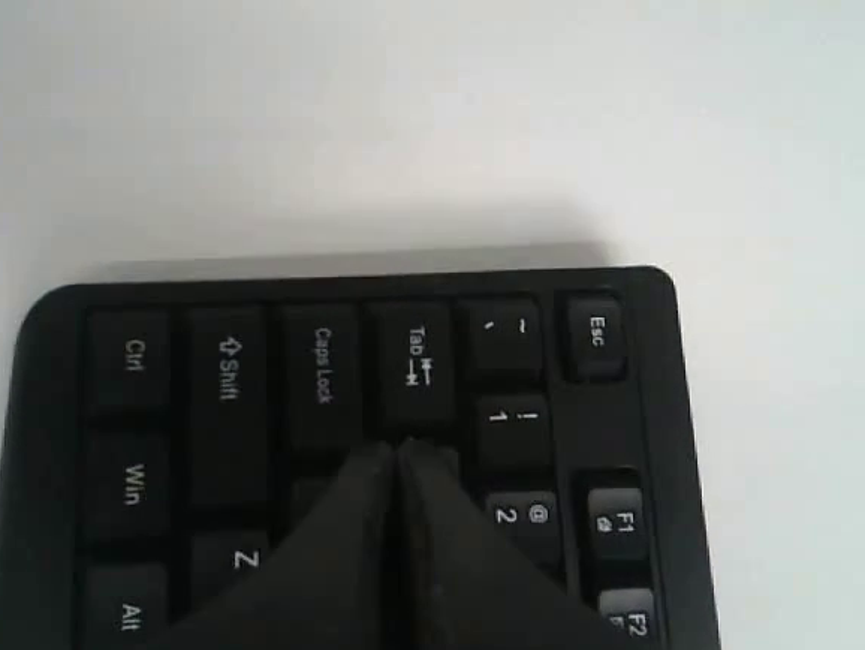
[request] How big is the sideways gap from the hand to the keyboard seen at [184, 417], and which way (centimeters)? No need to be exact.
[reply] 4 cm to the left
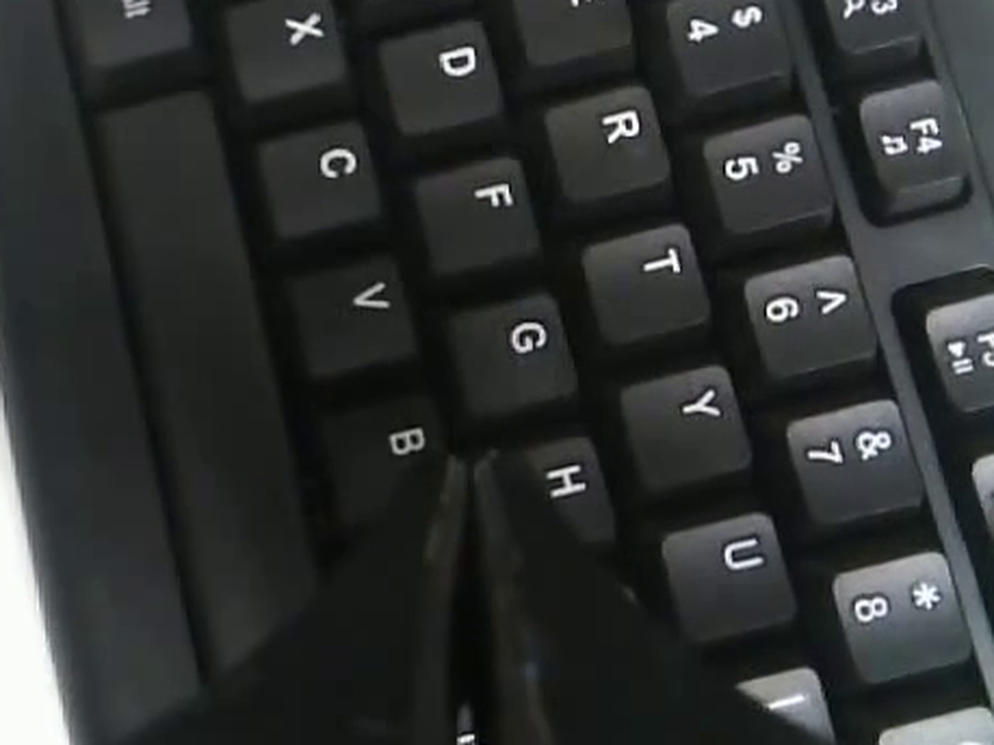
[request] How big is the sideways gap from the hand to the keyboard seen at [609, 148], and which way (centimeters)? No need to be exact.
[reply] 2 cm to the right
